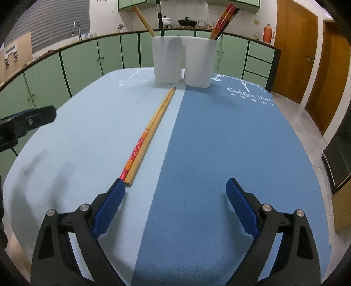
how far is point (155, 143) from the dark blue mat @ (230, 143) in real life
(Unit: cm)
9.9cm.
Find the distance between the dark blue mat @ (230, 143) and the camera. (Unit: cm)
17.0cm.
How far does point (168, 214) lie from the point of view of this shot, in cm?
10.6cm.
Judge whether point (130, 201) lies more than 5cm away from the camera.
Yes.
